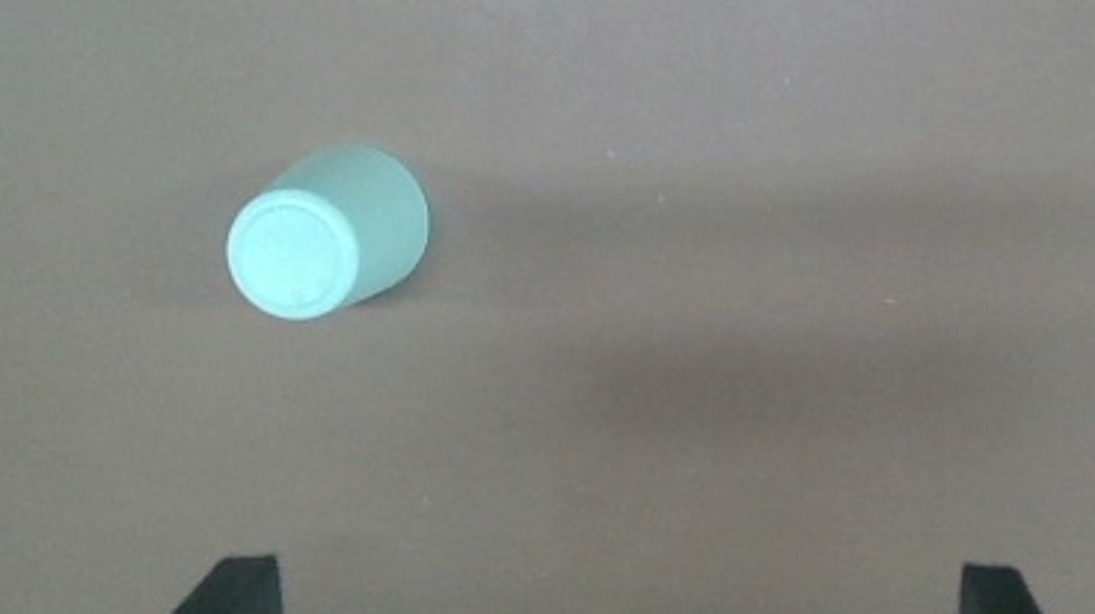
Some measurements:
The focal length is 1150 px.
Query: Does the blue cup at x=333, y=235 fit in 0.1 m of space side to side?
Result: yep
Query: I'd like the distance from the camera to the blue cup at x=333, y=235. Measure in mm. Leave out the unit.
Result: 479
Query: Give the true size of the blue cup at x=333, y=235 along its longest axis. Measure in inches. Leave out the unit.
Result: 3.7
